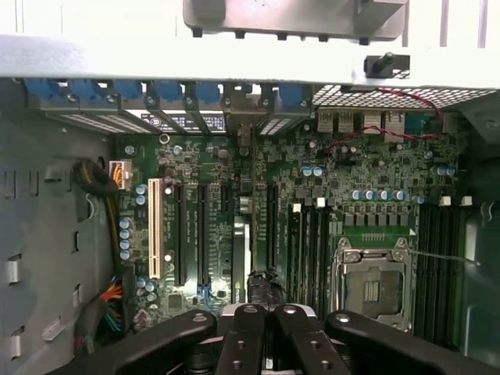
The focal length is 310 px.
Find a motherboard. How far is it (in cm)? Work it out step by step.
Pixel: (219, 208)
Edges: (121, 227), (418, 225)
Size in the image = sqrt((418 - 121)^2 + (227 - 225)^2) = 297 px
Physical size ≈ 27.1 cm
Distance from the camera = focal length * physical size / size in the image = 310 * 27.1 / 297 = 28.3 cm
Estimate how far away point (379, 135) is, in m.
0.26
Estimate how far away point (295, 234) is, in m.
0.28
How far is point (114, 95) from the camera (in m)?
0.16
